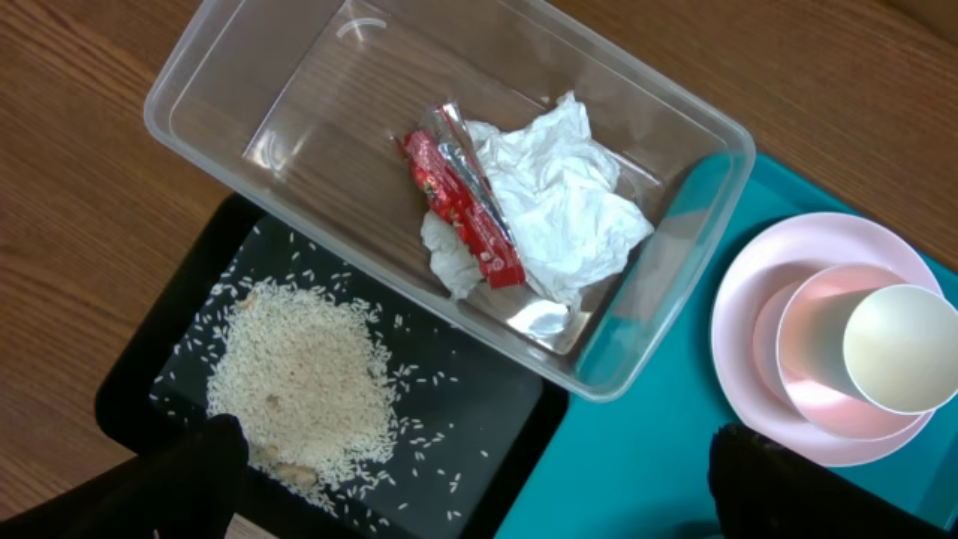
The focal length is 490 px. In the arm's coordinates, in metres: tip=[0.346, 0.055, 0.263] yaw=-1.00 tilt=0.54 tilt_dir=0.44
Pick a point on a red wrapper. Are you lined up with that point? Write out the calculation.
Red wrapper: at (437, 144)
Spot straight below the gripper: (451, 344)
Offset right in the picture ≈ -0.013 m
Offset up in the picture ≈ 0.134 m
Picture right, in the arm's axes = (cos(yaw), sin(yaw)) = (cos(-1.00), sin(-1.00)) = (0.540, -0.841)
Picture up, in the arm's axes = (-sin(yaw), cos(yaw)) = (0.841, 0.540)
Move = offset right × picture right + offset up × picture up = -0.013 × (0.540, -0.841) + 0.134 × (0.841, 0.540) = (0.106, 0.083) m
Target = tip + move = (0.346, 0.055) + (0.106, 0.083) = (0.452, 0.138) m
Length of the move = √(0.106² + 0.083²) = 0.135 m
Lined up (within 0.02 m)? 0.135 ≥ 0.02, so no
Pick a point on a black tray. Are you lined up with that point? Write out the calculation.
Black tray: at (467, 403)
Spot straight below the gripper: (451, 344)
Offset right in the picture ≈ 0.012 m
Offset up in the picture ≈ -0.044 m
Picture right, in the arm's axes = (cos(yaw), sin(yaw)) = (cos(-1.00), sin(-1.00)) = (0.540, -0.841)
Picture up, in the arm's axes = (-sin(yaw), cos(yaw)) = (0.841, 0.540)
Move = offset right × picture right + offset up × picture up = 0.012 × (0.540, -0.841) + (-0.044) × (0.841, 0.540) = (-0.031, -0.034) m
Target = tip + move = (0.346, 0.055) + (-0.031, -0.034) = (0.315, 0.021) m
Length of the move = √((-0.031)² + (-0.034)²) = 0.046 m
Lined up (within 0.02 m)? 0.046 ≥ 0.02, so no
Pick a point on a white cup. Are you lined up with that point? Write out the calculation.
White cup: at (879, 339)
Spot straight below the gripper: (451, 344)
Offset right in the picture ≈ 0.250 m
Offset up in the picture ≈ 0.010 m
Picture right, in the arm's axes = (cos(yaw), sin(yaw)) = (cos(-1.00), sin(-1.00)) = (0.540, -0.841)
Picture up, in the arm's axes = (-sin(yaw), cos(yaw)) = (0.841, 0.540)
Move = offset right × picture right + offset up × picture up = 0.250 × (0.540, -0.841) + 0.010 × (0.841, 0.540) = (0.143, -0.205) m
Target = tip + move = (0.346, 0.055) + (0.143, -0.205) = (0.489, -0.150) m
Length of the move = √(0.143² + (-0.205)²) = 0.250 m
Lined up (within 0.02 m)? 0.250 ≥ 0.02, so no
